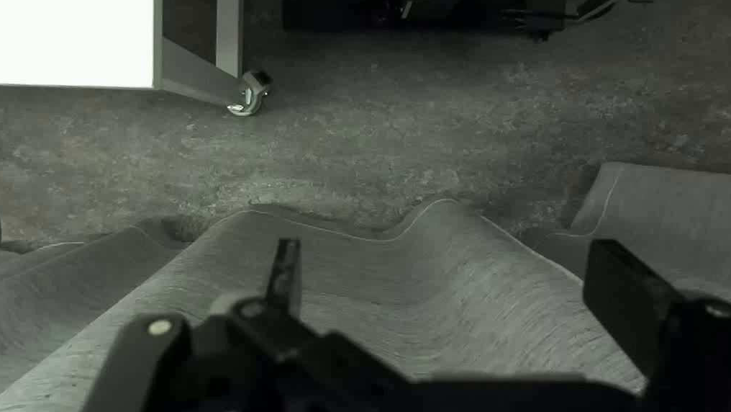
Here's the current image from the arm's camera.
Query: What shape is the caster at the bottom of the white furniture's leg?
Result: Round, like a wheel
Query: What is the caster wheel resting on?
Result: The caster wheel is resting on the floor.
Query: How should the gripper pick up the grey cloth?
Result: Pinch a raised fold gently
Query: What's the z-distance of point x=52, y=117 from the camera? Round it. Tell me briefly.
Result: It's about 1.2 m away.
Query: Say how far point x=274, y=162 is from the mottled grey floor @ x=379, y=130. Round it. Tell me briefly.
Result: About 0.3 m, straight-line.
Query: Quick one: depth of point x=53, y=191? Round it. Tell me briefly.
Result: 1.3 m, roughly.
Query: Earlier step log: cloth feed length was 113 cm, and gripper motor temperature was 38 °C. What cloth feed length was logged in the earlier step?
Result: 113 cm
